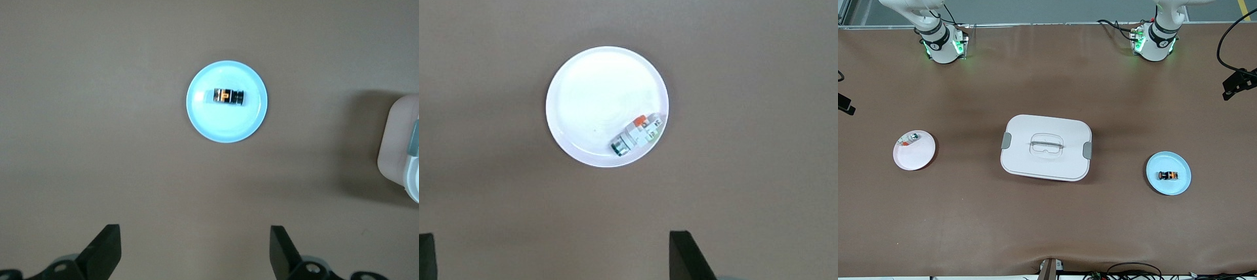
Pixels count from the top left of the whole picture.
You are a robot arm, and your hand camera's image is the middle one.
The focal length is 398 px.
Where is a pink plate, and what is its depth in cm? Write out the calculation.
Pixel: (593, 95)
Endpoints: (545, 107), (668, 107)
Size in pixels = 668 − 545 = 123 px
True size ≈ 18.7 cm
Depth = focal length × true size / size in pixels = 398 × 18.7 / 123 = 60.5 cm
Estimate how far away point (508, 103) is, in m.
0.614
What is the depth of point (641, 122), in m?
0.607
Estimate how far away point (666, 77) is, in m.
0.608
